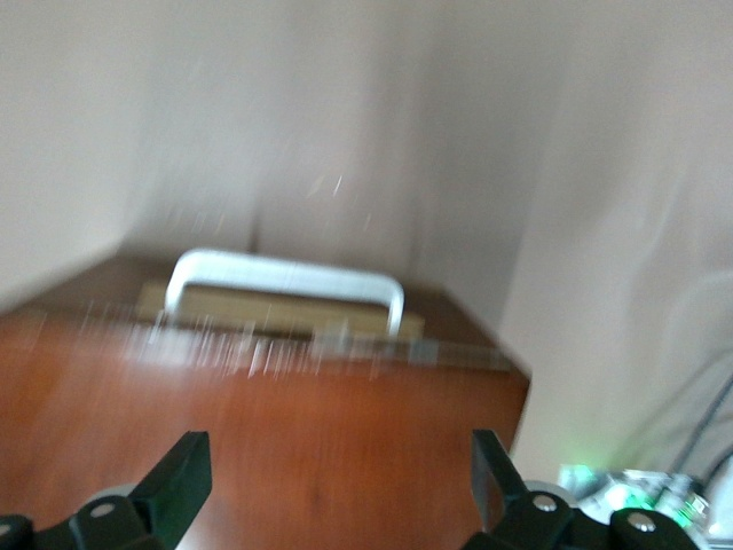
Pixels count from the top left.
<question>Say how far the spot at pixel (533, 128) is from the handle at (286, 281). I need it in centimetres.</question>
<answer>31.9 centimetres.</answer>
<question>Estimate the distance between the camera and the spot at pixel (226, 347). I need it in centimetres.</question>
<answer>26.9 centimetres.</answer>
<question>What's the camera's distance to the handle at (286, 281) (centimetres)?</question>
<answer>33.0 centimetres.</answer>
